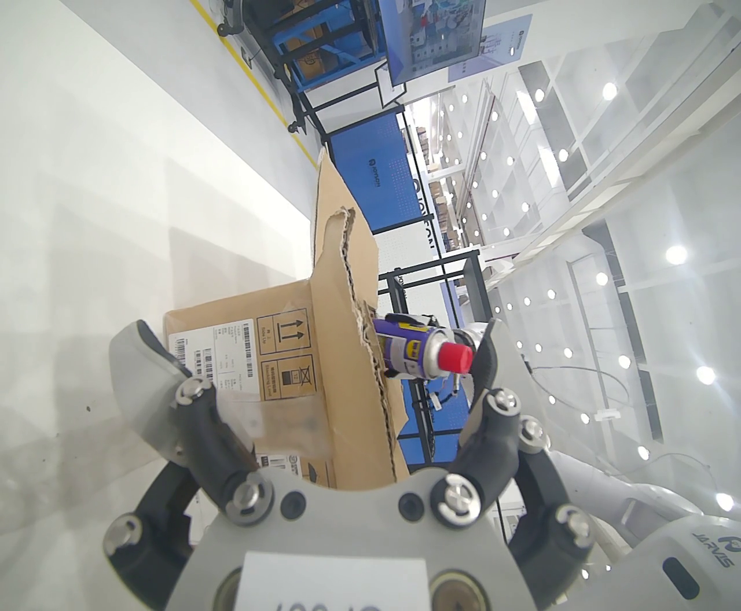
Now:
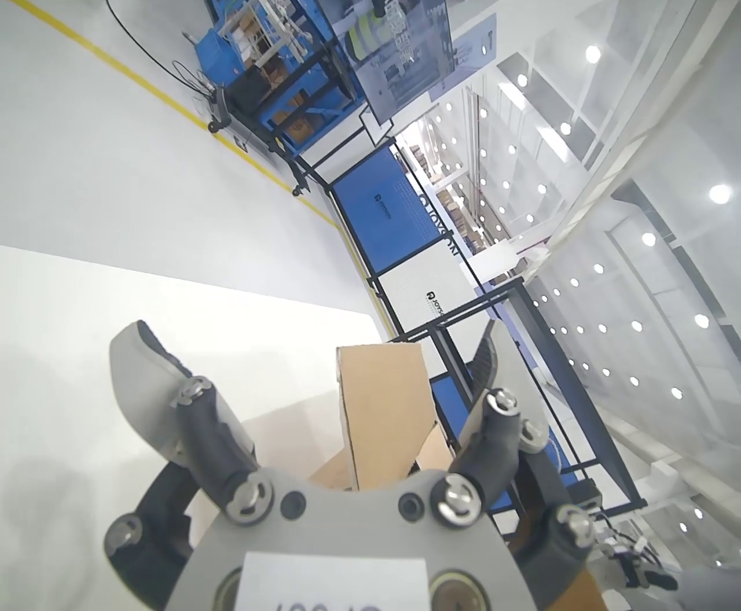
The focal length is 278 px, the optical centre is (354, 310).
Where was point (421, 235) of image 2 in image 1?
[402, 212]
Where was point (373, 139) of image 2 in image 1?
[383, 99]
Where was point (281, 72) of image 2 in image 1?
out of view
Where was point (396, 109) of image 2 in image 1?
[413, 75]
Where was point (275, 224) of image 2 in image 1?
[264, 153]
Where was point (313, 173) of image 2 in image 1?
[313, 117]
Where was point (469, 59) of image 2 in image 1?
[495, 51]
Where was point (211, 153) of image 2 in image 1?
[214, 56]
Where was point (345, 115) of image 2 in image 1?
[361, 65]
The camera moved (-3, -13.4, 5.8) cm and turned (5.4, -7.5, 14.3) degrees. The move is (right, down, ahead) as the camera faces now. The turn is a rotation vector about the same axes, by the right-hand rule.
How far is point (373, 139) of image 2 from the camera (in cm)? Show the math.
Match in image 1: (383, 99)
Lens distortion: small
With the camera's turn undone = (383, 99) rotated by (-5.4, 7.5, -14.3) degrees = (369, 131)
Parallax in y = 131 − 139 = -8 px, too small to triangulate
Estimated depth ≈ 292.0 cm
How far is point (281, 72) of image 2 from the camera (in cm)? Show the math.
Match in image 1: out of view, so can't triangulate
Estimated depth ≈ 260.3 cm
